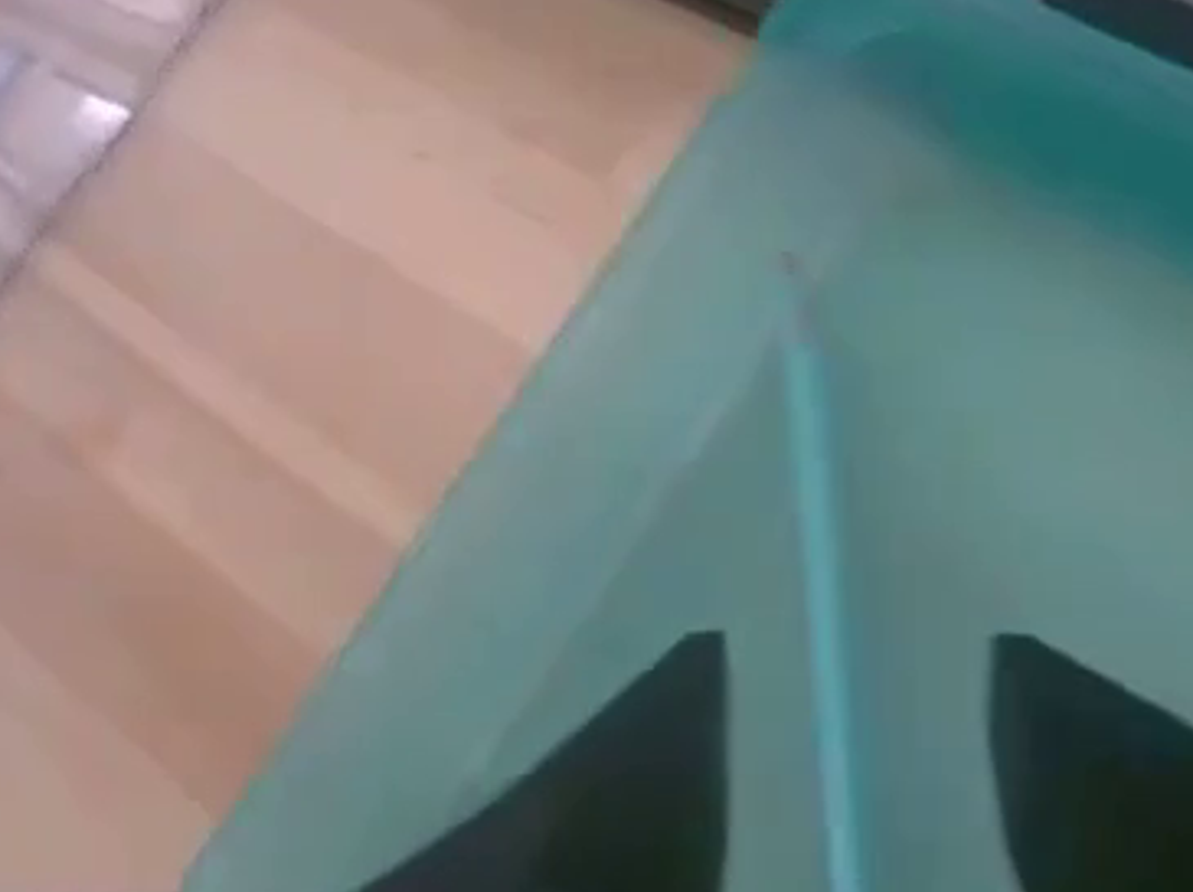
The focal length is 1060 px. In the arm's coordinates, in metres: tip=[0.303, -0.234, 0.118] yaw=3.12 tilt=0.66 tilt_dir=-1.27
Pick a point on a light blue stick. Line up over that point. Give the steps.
Light blue stick: at (818, 560)
Where the gripper would land: (946, 757)
Offset right in the image ≈ -0.026 m
Offset up in the image ≈ 0.042 m
Image right, in the arm's axes = (cos(yaw), sin(yaw)) = (cos(3.12), sin(3.12)) = (-1.000, 0.022)
Image up, in the arm's axes = (-sin(yaw), cos(yaw)) = (-0.022, -1.000)
Move = offset right × image right + offset up × image up = -0.026 × (-1.000, 0.022) + 0.042 × (-0.022, -1.000) = (0.025, -0.043) m
New position = tip + move = (0.303, -0.234) + (0.025, -0.043) = (0.328, -0.277) m
Length of the move = √(0.025² + (-0.043)²) = 0.050 m
Lined up before moving (within 0.02 m)? 0.050 ≥ 0.02, so no
